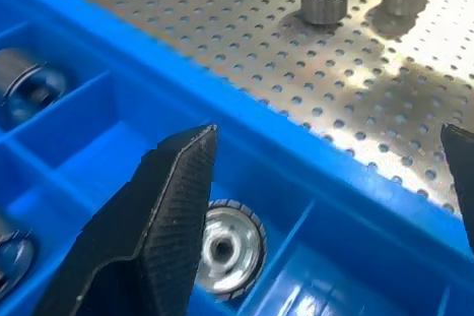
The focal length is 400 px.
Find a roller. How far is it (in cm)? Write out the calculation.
Location: (227, 235)
Endpoints: (226, 299), (240, 204)
Apparent span = √((240 − 226)² + (299 − 204)²) = 96 px
Real span ≈ 3.4 cm
Distance from the camera = focal length × real span / apparent span = 400 × 3.4 / 96 = 14.2 cm
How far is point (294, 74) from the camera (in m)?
0.273
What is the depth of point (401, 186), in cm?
14.2
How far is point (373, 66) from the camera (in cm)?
29.0
